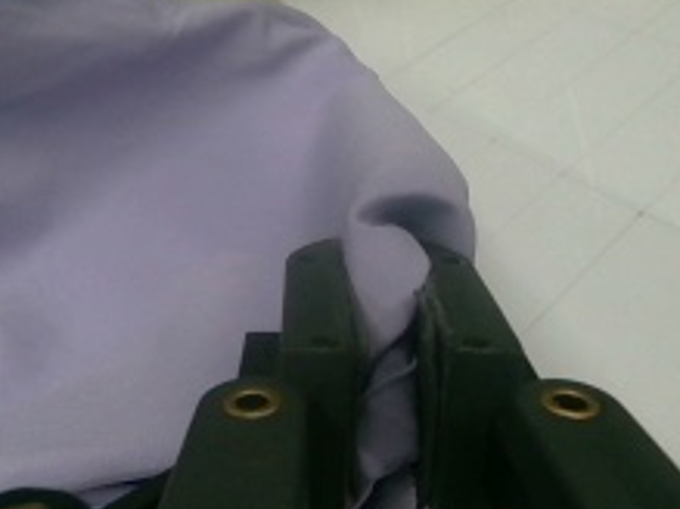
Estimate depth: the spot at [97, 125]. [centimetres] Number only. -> 17.8
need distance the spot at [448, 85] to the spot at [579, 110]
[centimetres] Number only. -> 5.3
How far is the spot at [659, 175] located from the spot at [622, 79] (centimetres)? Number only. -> 6.0
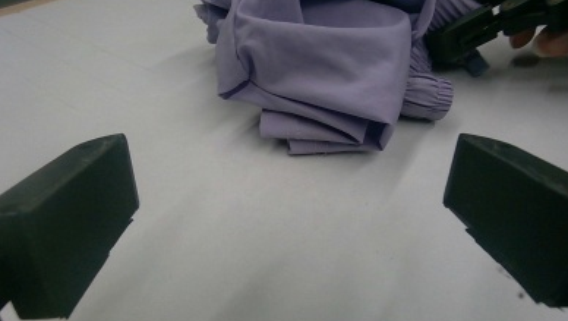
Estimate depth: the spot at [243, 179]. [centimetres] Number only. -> 16.1
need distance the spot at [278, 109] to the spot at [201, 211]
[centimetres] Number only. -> 6.7
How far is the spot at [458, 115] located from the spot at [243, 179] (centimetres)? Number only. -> 14.1
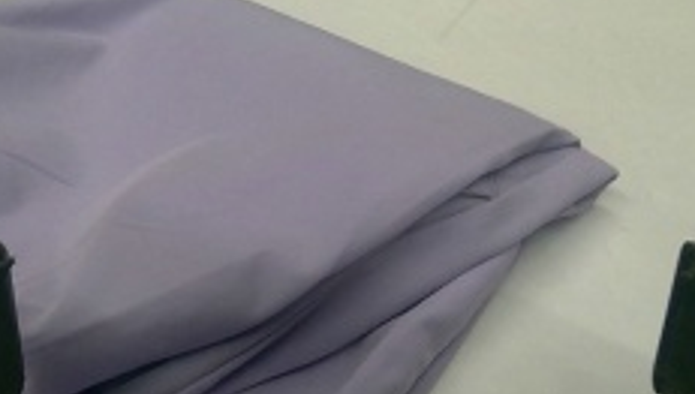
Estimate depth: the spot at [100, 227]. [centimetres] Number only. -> 13.5
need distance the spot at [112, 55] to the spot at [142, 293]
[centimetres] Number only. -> 11.0
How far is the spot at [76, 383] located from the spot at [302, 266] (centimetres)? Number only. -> 4.5
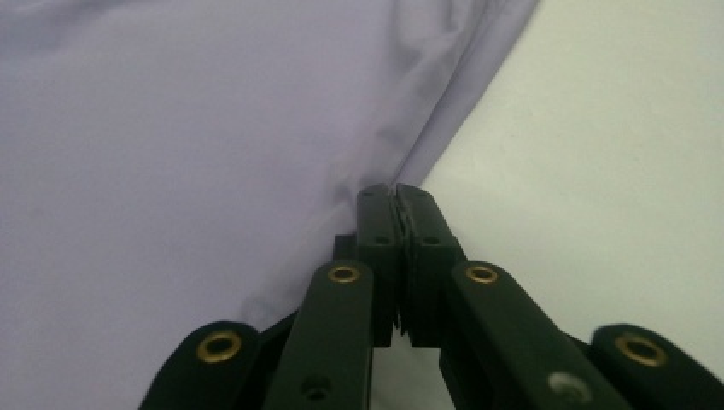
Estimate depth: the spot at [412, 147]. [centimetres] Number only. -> 12.0
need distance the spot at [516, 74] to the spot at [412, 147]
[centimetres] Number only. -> 6.9
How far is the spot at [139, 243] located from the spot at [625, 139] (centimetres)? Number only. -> 17.3
